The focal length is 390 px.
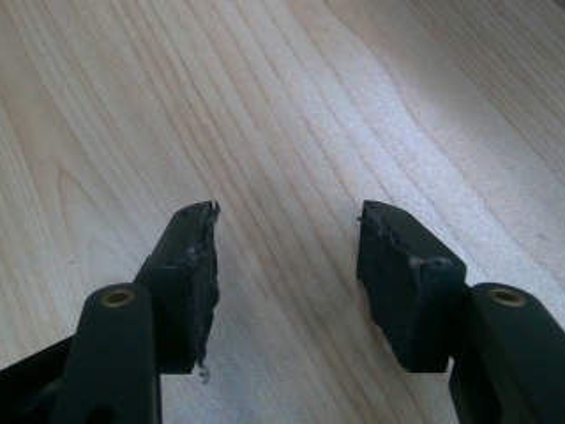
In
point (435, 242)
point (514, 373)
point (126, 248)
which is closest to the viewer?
point (514, 373)

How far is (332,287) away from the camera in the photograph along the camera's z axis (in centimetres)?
11.5

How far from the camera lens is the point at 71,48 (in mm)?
146

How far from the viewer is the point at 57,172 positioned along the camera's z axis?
13.9cm

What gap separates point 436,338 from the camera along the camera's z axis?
7.4 centimetres

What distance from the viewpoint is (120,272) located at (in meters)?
0.128

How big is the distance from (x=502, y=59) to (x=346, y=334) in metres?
0.092

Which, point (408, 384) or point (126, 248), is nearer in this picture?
point (408, 384)

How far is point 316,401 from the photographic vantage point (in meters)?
0.111

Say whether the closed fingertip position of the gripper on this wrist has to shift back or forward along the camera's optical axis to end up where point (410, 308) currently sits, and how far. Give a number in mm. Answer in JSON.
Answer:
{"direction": "back", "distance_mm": 40}

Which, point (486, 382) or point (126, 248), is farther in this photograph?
point (126, 248)

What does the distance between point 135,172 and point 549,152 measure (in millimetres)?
127

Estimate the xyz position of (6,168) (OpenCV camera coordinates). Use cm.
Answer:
(-11.0, -1.7, 14.4)

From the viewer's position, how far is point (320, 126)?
12.2cm

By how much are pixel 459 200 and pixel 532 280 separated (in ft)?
0.090

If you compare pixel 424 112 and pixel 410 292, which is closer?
pixel 410 292

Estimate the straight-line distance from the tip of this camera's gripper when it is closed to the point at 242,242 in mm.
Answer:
17

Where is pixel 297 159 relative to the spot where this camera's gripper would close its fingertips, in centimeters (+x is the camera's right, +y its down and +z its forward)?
(0.3, -2.3, 0.9)

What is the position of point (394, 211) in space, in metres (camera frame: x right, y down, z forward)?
(0.025, 0.000, 0.089)

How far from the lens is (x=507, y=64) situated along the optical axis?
0.114m

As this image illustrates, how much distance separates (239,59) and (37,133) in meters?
0.084

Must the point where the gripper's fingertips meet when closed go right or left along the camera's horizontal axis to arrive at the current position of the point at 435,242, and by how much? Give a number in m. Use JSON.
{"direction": "right", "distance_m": 0.028}

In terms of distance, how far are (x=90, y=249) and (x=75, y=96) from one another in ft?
0.198

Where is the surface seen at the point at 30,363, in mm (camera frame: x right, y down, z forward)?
(-41, 25, 60)

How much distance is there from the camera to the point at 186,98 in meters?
0.133

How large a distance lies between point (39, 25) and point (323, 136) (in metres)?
0.128

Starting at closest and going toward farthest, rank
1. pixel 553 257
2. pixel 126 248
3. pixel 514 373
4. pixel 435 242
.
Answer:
pixel 514 373, pixel 435 242, pixel 553 257, pixel 126 248
